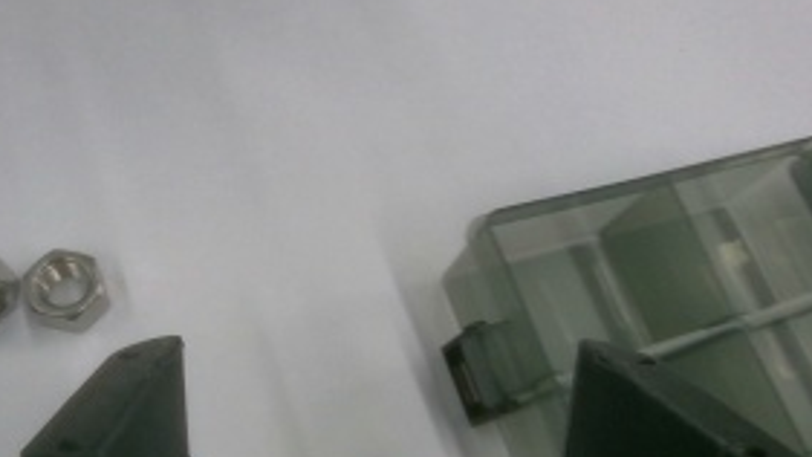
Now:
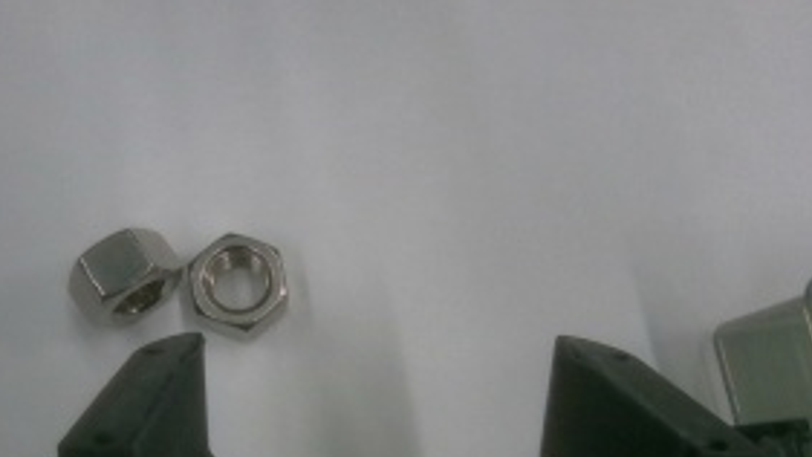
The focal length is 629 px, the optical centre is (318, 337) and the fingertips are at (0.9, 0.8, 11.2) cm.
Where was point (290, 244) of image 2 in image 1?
[105, 252]
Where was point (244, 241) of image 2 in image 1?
[65, 254]
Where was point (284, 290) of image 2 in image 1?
[102, 288]
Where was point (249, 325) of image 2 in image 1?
[74, 317]
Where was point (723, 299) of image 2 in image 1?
[451, 252]
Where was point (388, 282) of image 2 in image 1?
[189, 273]
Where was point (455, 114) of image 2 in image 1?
[229, 141]
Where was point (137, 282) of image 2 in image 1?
out of view
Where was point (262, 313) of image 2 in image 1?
[83, 306]
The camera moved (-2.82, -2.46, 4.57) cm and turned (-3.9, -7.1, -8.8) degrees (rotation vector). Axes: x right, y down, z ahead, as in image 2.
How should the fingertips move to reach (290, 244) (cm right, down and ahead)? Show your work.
In image 1: (105, 252)
Lens distortion: small
Corrected for the turn = (105, 252) rotated by (3.9, 7.1, 8.8) degrees = (205, 186)
Shift in x = 205 - 290 = -85 px
Pixels from centre = 205 - 318 = -113 px
Depth = (focal length * move right - pixels from centre * move ahead) / shift = (629 * (-2.82) - (-113) * 4.57) / (-85) = (-1773.78 - (-516.41)) / (-85) = -1257.37 / (-85) = 14.8 cm
Right of the camera = (x - centre x) * depth / focal length = (290 - 318) * 14.8 / 629 = -0.7 cm
Down from the camera = (y - centre y) * depth / focal length = (244 - 337) * 14.8 / 629 = -2.2 cm
From the fingertips = (right, down, depth) - fingertips = (-0.7, -2.2, 14.8) - (0.9, 0.8, 11.2) = (-1.6, -3.0, 3.6) cm
Between the fingers? no
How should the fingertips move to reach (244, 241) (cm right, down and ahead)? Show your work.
In image 1: (65, 254)
Lens distortion: small
Corrected for the turn = (65, 254) rotated by (3.9, 7.1, 8.8) degrees = (167, 183)
Shift in x = 167 - 244 = -77 px
Pixels from centre = 167 - 318 = -151 px
Depth = (focal length * move right - pixels from centre * move ahead) / shift = (629 * (-2.82) - (-151) * 4.57) / (-77) = (-1773.78 - (-690.07)) / (-77) = -1083.71 / (-77) = 14.1 cm
Right of the camera = (x - centre x) * depth / focal length = (244 - 318) * 14.1 / 629 = -1.7 cm
Down from the camera = (y - centre y) * depth / focal length = (241 - 337) * 14.1 / 629 = -2.2 cm
From the fingertips = (right, down, depth) - fingertips = (-1.7, -2.2, 14.1) - (0.9, 0.8, 11.2) = (-2.6, -3.0, 2.9) cm
Between the fingers? no
